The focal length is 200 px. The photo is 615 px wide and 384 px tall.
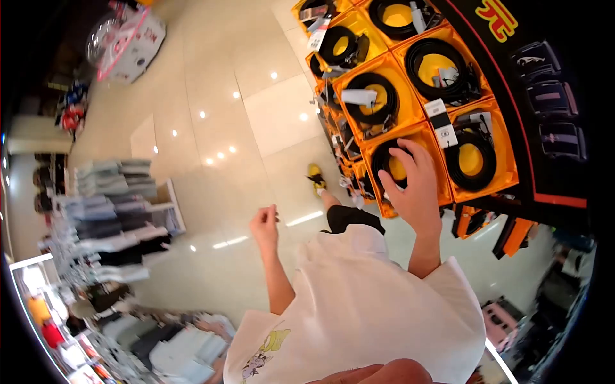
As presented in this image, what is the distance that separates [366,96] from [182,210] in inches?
82.05

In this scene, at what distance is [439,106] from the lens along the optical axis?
0.24 meters

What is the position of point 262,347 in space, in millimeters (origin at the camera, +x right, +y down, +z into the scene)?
(-66, 256, 246)

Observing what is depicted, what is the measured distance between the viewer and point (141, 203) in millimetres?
1249

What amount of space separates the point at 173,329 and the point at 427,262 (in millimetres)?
2314

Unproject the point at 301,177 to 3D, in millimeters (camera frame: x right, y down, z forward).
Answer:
(-14, -116, 1513)

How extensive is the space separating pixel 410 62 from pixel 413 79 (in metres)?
0.04

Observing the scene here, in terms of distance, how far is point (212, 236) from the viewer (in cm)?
176.6

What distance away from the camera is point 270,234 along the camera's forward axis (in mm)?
475

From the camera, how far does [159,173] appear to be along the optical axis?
1.91 m

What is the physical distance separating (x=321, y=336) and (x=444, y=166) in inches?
13.05

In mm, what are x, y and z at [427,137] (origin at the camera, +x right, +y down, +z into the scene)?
(224, -98, 294)

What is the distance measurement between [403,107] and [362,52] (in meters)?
0.16

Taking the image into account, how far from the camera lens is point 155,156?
1.93 meters

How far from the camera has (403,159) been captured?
10.67 inches

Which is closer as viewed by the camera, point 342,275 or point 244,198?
point 342,275

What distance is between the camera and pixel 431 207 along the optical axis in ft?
0.88

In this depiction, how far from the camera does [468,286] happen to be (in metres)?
0.22

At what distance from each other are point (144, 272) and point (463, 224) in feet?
5.64
